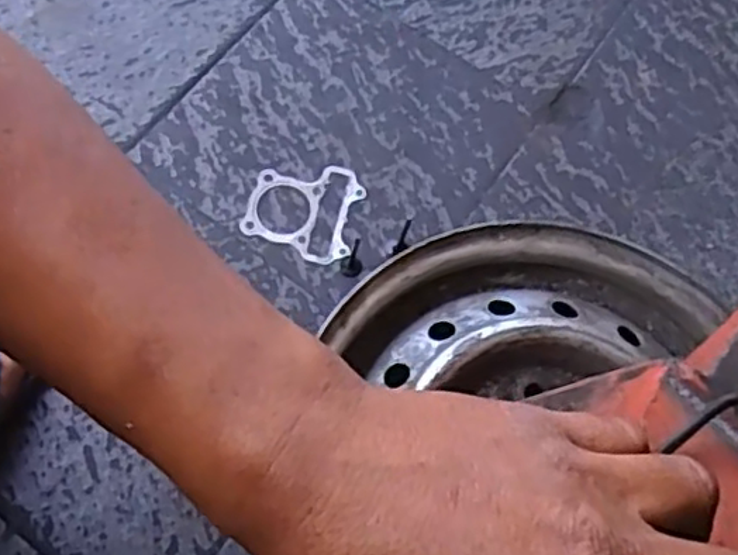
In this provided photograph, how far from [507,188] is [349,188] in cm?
15.1

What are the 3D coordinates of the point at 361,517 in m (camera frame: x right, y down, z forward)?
(-0.002, 0.061, 0.215)

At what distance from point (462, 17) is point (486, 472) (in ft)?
2.294

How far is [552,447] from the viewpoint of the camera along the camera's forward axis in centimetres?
24.2

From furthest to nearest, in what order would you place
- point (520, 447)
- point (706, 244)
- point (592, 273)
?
point (706, 244)
point (592, 273)
point (520, 447)

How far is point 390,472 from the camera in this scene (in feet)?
0.726

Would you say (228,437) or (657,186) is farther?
(657,186)

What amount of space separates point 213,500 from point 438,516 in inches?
2.34

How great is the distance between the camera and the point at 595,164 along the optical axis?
2.640 feet

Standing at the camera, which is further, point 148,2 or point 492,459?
point 148,2

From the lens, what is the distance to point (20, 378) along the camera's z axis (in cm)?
63.5

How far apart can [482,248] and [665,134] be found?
0.325m

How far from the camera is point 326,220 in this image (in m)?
0.751

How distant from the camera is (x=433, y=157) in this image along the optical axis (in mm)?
784

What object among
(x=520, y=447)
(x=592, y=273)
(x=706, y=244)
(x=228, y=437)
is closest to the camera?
(x=228, y=437)

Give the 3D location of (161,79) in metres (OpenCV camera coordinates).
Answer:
(-0.208, -0.198, 0.786)

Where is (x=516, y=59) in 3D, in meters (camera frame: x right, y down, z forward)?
(0.151, -0.224, 0.833)

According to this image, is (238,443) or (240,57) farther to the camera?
(240,57)

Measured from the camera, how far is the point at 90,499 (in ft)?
2.126

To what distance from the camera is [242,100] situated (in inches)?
30.90

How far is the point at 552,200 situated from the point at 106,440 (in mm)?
457

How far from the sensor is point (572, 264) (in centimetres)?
62.0
